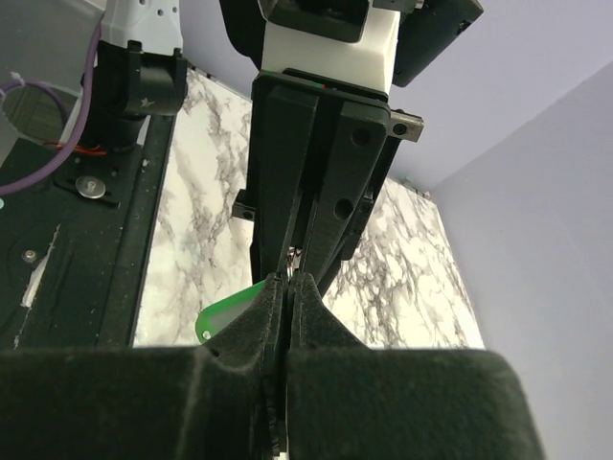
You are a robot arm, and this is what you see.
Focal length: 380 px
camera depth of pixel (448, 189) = 1.019 meters
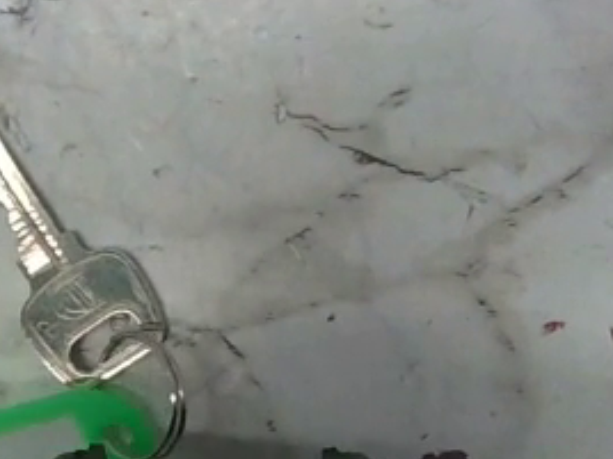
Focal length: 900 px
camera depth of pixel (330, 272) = 0.145 meters
